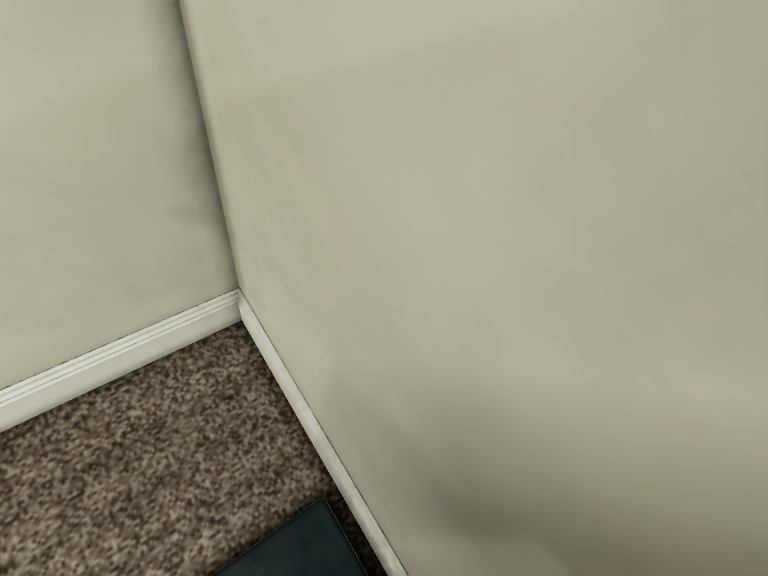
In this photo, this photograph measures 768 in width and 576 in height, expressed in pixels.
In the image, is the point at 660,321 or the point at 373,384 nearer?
the point at 660,321

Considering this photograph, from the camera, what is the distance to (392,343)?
1.176ft

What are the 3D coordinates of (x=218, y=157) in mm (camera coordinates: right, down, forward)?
(-236, -186, 596)

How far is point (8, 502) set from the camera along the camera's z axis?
78.1cm

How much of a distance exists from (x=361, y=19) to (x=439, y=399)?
25.8cm

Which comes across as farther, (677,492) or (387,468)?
(387,468)

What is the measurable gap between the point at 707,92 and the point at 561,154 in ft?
0.156

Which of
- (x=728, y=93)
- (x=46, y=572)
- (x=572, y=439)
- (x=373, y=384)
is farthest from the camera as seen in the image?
(x=46, y=572)

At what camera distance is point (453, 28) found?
170 millimetres

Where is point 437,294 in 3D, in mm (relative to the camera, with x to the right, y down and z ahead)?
(34, 4, 265)

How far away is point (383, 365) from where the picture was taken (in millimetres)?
399

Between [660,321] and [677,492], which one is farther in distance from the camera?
[677,492]

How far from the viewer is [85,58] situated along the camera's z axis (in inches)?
17.28

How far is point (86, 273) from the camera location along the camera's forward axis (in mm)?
664

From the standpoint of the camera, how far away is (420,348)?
31.8 centimetres

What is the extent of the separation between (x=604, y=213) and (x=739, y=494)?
0.113 m

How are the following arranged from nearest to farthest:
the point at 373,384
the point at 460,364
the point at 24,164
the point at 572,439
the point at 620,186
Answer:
1. the point at 620,186
2. the point at 572,439
3. the point at 460,364
4. the point at 373,384
5. the point at 24,164

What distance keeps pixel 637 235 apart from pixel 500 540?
30.3 centimetres

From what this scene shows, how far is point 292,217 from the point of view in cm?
43.7

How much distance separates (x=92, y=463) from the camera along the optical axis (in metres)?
0.836

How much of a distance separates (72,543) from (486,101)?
39.93 inches

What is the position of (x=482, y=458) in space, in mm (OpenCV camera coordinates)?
(73, 126, 309)

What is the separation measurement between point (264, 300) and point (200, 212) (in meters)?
0.186
